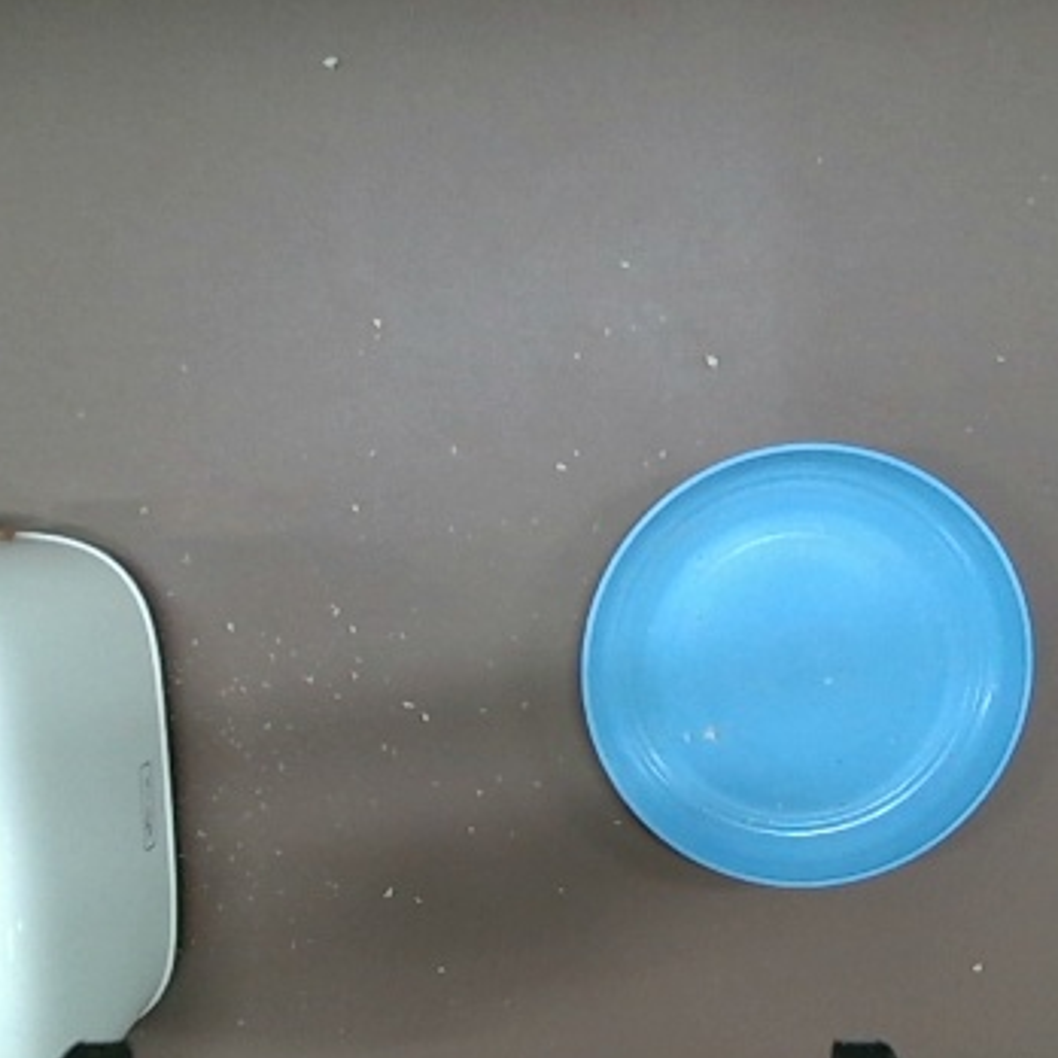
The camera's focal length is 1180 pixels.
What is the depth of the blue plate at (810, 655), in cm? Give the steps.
Actual span: about 19.9 cm
Opposite edges: (582, 665), (1032, 665)
Span in pixels = 1032 - 582 = 450 px
Distance = focal length * actual span / span in pixels = 1180 * 19.9 / 450 = 52.2 cm
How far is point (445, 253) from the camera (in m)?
0.518
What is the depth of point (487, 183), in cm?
51.5
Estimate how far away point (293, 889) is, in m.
0.554
